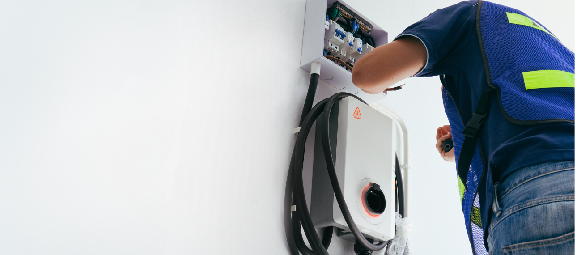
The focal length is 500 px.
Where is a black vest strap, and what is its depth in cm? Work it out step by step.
Position in the image: (472, 135)
Endpoints: (463, 184), (489, 86)
Apparent span = √((489 − 463)² + (184 − 86)²) = 101 px
True span ≈ 24.0 cm
Distance = focal length × true span ÷ apparent span = 500 × 24.0 ÷ 101 = 118.8 cm
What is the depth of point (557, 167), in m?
0.971
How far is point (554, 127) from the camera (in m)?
1.022
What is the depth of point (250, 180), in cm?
170.8
